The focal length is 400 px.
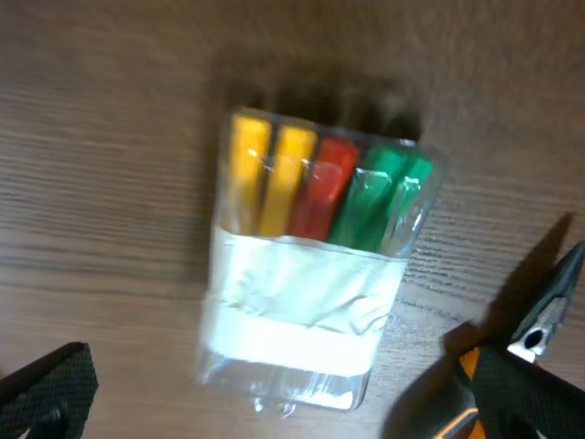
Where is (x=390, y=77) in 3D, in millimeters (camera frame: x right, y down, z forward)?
(34, -49, 136)

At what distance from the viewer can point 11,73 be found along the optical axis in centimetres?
13.0

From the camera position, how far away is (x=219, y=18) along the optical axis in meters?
0.124

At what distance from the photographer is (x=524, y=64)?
138mm

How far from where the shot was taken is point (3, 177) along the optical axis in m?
0.145

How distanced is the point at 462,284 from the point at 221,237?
0.111m

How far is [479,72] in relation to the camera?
0.453 feet

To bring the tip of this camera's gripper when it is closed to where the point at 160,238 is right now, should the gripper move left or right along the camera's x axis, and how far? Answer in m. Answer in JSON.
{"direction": "left", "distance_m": 0.051}

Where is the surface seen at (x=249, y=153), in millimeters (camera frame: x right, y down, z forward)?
(-14, -22, 129)

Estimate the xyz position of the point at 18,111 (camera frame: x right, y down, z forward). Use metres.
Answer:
(-0.097, -0.038, 0.135)

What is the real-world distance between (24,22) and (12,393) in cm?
11.6

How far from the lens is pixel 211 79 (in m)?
0.133

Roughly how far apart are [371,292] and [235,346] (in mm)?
52

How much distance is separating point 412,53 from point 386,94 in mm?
15

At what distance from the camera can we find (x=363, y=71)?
13.5 cm

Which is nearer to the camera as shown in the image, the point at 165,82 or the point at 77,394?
the point at 77,394

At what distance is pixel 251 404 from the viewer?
20.7 centimetres

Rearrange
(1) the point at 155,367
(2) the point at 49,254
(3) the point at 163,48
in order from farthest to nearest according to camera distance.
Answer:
(1) the point at 155,367
(2) the point at 49,254
(3) the point at 163,48

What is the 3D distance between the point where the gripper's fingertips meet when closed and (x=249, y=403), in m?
0.129

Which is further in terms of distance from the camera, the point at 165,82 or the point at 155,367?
the point at 155,367

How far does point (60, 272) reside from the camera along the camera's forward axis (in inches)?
6.47

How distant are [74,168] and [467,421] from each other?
204 millimetres

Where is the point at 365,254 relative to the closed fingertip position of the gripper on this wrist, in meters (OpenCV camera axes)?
(0.027, -0.023, 0.035)

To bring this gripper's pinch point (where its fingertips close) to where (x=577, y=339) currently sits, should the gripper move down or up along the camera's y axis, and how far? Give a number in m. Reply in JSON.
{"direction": "down", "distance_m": 0.024}

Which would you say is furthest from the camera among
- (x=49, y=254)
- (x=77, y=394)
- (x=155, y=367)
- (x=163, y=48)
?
(x=155, y=367)
